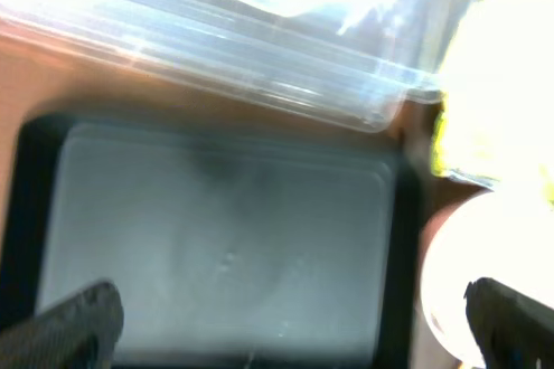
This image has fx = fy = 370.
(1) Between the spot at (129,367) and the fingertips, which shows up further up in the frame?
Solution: The fingertips are further up in the frame.
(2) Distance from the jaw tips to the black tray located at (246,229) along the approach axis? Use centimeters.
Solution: 15.5 centimeters forward.
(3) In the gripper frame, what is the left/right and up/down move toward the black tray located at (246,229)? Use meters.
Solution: Move 0.032 meters left and 0.090 meters down.
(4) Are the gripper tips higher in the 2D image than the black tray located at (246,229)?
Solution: No.
